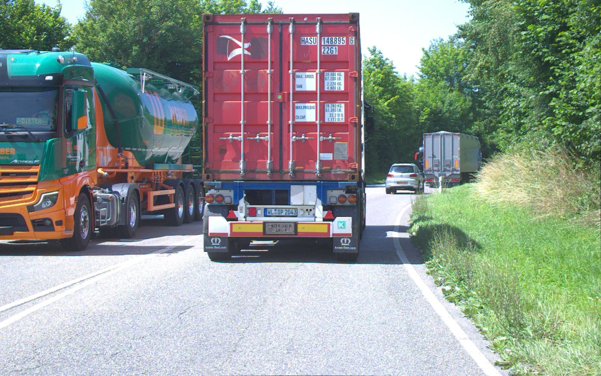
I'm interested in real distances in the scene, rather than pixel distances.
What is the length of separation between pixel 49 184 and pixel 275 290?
7284 millimetres

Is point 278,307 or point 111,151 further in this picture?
point 111,151

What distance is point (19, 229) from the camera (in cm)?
1878

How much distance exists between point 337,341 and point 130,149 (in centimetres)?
1600

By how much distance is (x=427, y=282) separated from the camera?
13.8 meters

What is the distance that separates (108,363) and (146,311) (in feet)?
9.37

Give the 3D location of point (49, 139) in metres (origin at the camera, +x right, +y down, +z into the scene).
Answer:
(-4.35, -0.77, 18.73)

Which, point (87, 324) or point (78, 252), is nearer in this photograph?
point (87, 324)

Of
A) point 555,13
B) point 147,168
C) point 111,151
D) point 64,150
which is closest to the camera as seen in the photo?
point 64,150

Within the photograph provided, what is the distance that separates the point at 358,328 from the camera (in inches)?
390

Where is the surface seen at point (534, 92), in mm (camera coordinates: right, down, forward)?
(6341, -2455, 28849)

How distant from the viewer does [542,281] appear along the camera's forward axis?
1307cm

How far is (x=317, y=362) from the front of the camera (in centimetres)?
814

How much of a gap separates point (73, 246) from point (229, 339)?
11.2 meters

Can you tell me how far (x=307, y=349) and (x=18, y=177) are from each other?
11389 millimetres

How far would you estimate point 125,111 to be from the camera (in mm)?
23963

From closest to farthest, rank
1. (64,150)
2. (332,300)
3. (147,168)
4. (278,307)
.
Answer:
1. (278,307)
2. (332,300)
3. (64,150)
4. (147,168)

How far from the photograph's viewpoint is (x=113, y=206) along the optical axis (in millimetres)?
20791

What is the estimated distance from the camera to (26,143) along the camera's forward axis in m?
18.7

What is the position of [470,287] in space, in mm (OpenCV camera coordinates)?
(1934, 1157, 12089)

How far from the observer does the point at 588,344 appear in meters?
8.29

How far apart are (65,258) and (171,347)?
8996 mm

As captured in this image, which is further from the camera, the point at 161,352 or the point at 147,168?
the point at 147,168
